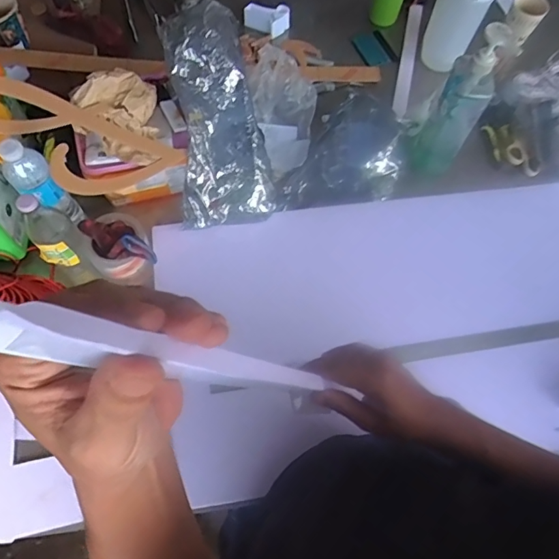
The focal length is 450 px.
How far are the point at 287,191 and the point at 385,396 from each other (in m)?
0.53

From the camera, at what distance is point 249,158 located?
0.79 meters

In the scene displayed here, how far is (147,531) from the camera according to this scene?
25.7 cm

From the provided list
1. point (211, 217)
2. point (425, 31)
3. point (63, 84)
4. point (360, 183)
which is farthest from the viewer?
point (425, 31)

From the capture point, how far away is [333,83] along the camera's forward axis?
101.7 centimetres

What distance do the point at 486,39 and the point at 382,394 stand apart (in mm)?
578

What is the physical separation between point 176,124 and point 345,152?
0.33 m

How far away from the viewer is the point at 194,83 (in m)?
0.75

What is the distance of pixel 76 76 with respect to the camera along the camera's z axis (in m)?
0.96

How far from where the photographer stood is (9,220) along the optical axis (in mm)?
727

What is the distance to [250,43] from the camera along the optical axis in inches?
40.89

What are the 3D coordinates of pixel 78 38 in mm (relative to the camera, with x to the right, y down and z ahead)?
(-470, -562, 1046)

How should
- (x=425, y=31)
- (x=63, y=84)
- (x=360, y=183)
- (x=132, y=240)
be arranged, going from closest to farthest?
(x=132, y=240), (x=360, y=183), (x=63, y=84), (x=425, y=31)

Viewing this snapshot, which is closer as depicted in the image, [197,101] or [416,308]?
[197,101]

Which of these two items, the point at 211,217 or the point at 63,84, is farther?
the point at 63,84

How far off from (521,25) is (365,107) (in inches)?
20.34

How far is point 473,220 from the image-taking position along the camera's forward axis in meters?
0.97

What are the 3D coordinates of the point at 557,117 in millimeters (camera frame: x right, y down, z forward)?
(565, -328, 909)

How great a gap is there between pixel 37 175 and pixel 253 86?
44.4 cm

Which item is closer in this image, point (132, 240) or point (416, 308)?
point (132, 240)

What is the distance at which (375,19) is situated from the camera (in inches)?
44.16

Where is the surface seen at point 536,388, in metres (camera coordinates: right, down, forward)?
(0.425, 0.181, 0.740)

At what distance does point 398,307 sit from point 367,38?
67.5 centimetres
